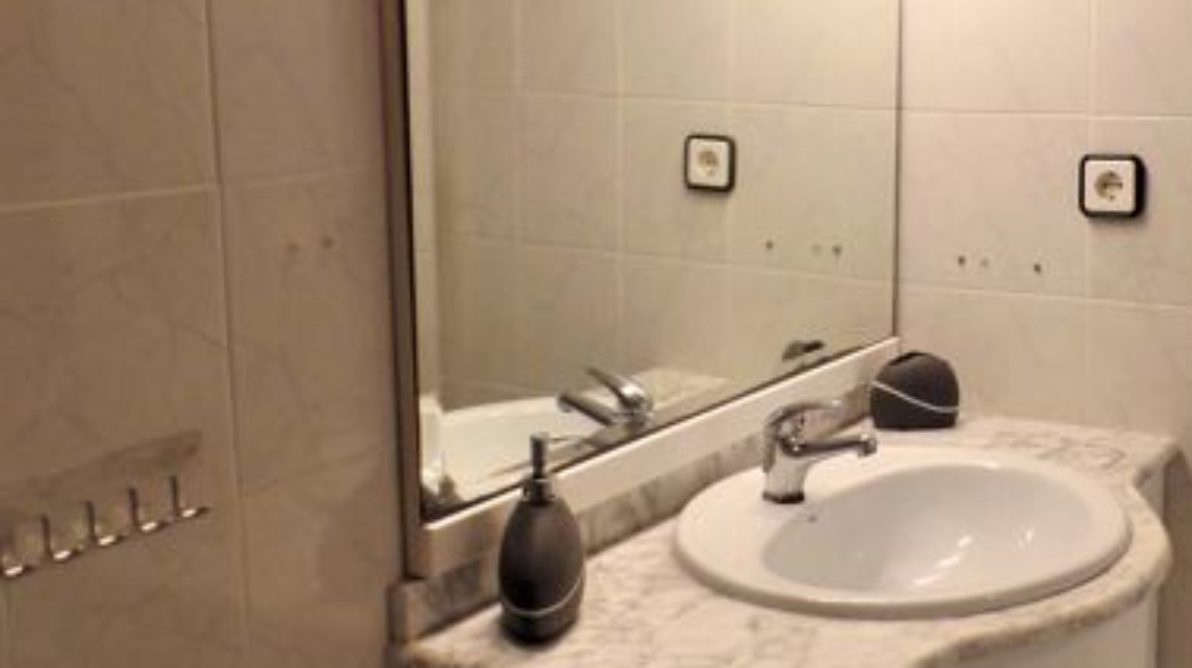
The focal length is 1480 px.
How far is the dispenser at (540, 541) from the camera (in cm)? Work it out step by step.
Endpoints: (540, 435), (540, 646)
Real size ≈ 19.5 cm
Size in the image = 646 − 435 = 211 px
Distance from the camera = focal length × real size ÷ size in the image = 1480 × 19.5 ÷ 211 = 136.8 cm
